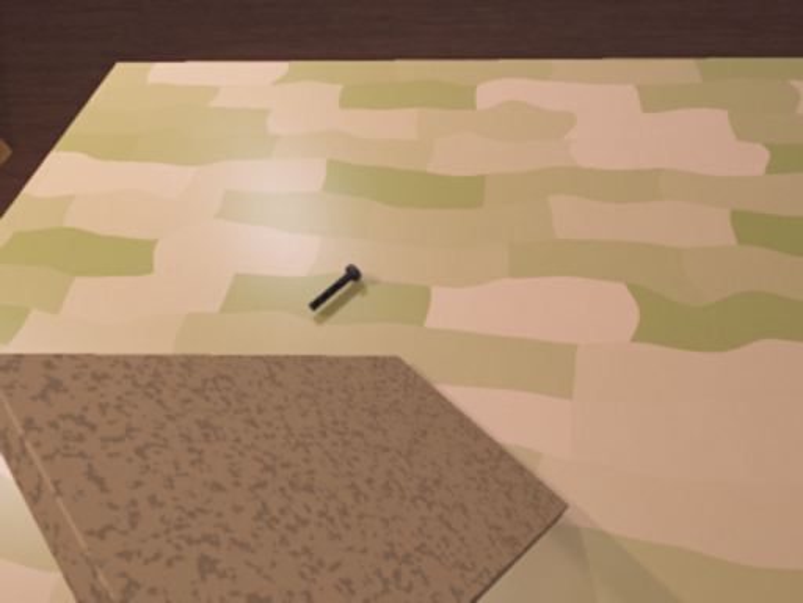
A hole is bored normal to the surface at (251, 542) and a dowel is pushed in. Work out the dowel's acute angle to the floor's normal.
Around 52°
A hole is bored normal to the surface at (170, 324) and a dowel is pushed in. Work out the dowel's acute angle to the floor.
Around 90°
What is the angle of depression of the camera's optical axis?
Around 54°
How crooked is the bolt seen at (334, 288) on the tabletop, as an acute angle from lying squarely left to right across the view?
Around 46°
